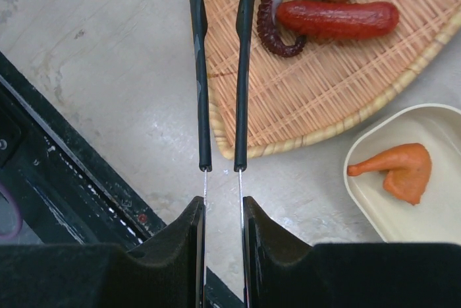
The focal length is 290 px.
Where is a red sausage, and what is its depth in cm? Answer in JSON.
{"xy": [340, 21], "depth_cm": 22.7}
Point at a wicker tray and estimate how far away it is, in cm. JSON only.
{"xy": [320, 90], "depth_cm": 25.9}
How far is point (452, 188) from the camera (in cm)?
25.0
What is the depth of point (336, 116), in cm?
25.1
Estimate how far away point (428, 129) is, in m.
0.249
